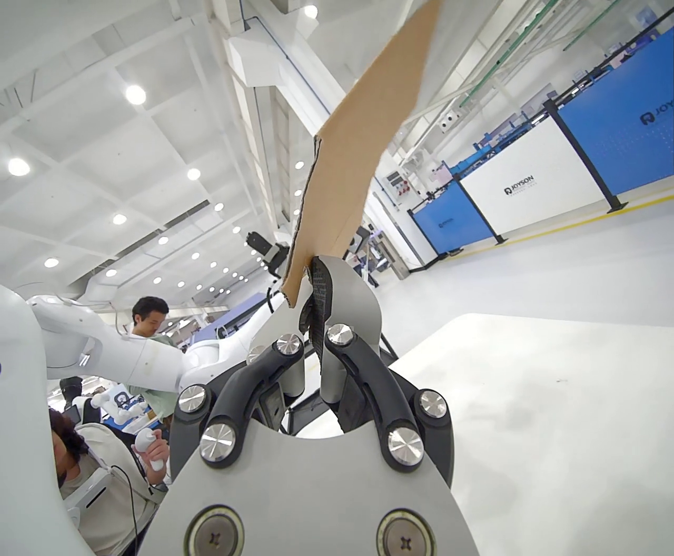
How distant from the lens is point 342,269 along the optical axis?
0.11 meters

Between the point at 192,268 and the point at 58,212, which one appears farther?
the point at 192,268

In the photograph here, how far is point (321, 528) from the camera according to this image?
46 mm

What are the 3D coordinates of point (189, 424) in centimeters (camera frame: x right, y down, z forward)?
(-3.6, 4.1, 6.7)

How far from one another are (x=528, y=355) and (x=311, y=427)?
52.3 cm

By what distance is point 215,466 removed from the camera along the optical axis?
5.3cm

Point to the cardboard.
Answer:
(347,174)

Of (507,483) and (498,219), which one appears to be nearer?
(507,483)

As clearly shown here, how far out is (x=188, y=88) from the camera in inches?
117.08

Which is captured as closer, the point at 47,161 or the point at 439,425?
the point at 439,425

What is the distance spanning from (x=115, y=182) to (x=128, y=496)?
383.7cm

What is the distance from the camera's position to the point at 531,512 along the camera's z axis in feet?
0.71

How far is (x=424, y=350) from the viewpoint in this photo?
25.84 inches

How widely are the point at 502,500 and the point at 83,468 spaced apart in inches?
41.36

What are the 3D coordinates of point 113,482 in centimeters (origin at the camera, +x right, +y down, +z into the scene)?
(-62.6, 63.7, 70.4)

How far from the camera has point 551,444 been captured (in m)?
0.26

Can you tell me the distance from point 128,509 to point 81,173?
146.32 inches

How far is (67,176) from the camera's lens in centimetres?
281.9
